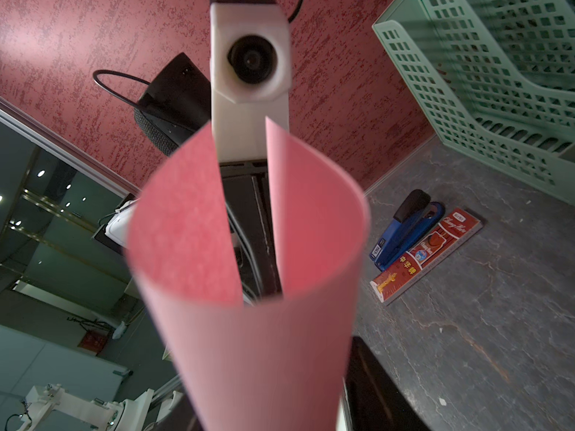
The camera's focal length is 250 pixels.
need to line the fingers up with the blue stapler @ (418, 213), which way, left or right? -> right
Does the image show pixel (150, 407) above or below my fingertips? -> below
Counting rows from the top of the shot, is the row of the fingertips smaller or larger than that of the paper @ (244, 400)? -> smaller
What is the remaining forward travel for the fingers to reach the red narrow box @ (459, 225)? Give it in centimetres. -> 28.2
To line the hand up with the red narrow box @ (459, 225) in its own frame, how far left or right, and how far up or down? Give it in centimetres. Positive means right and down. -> 27.2, 10.8
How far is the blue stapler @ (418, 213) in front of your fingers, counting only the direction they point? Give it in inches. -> 13.0
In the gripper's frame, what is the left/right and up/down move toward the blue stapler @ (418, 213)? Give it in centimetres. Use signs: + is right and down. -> 22.8, 11.1
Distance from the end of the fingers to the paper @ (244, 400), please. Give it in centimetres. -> 5.5
